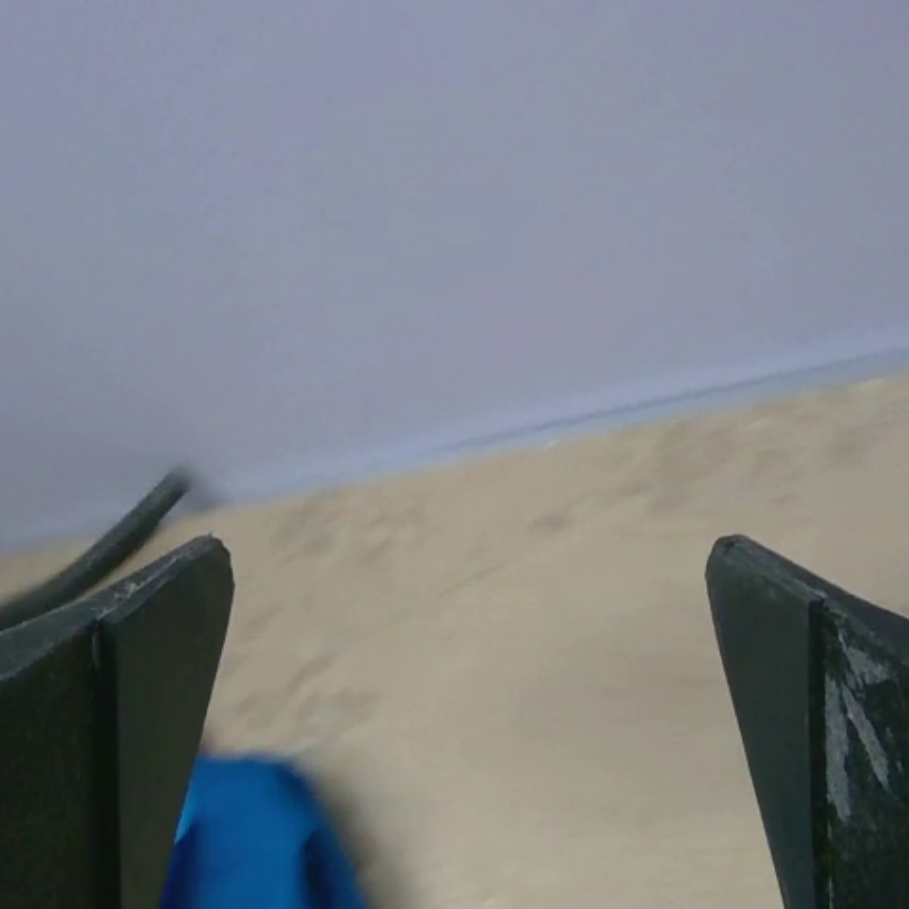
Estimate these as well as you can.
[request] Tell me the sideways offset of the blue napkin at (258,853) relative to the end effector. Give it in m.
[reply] left by 0.103 m
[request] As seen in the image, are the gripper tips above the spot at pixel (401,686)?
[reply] yes
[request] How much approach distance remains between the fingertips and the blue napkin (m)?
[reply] 0.019 m
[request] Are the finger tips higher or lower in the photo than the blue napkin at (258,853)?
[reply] higher
